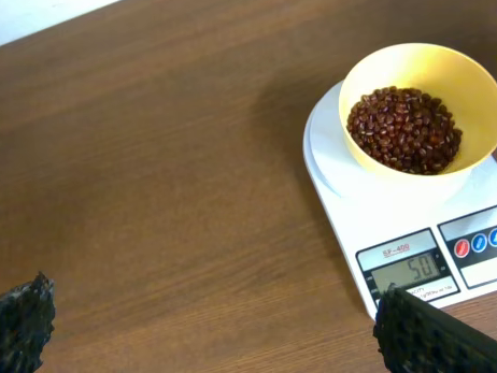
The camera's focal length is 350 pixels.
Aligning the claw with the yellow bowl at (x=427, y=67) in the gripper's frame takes 7.0 in right and 1.1 in up.
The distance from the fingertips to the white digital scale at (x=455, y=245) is 11.0 in.
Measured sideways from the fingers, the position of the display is 6.3 in right.
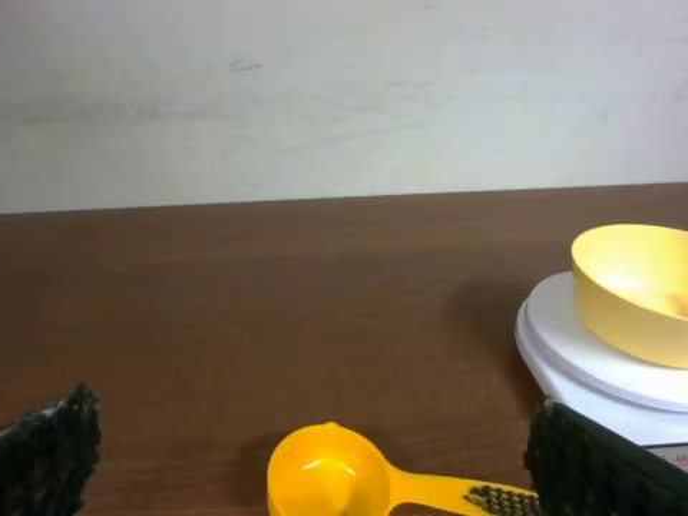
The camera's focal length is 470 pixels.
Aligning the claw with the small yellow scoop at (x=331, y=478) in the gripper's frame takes 0.2 in right and 5.9 in down.
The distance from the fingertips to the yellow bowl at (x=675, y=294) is 14.1 in.
